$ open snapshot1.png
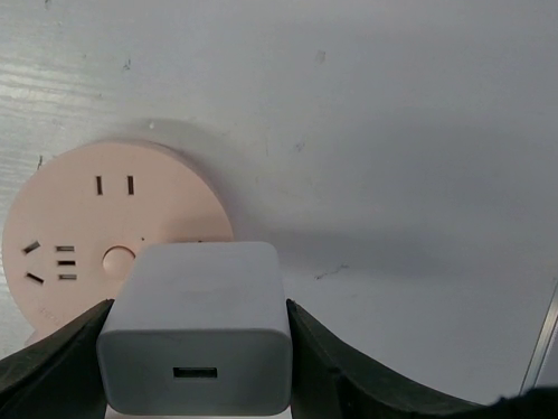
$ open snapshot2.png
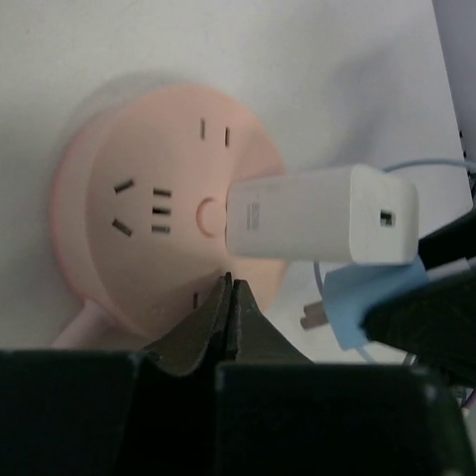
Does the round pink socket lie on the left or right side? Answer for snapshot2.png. left
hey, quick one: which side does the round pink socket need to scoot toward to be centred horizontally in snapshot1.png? right
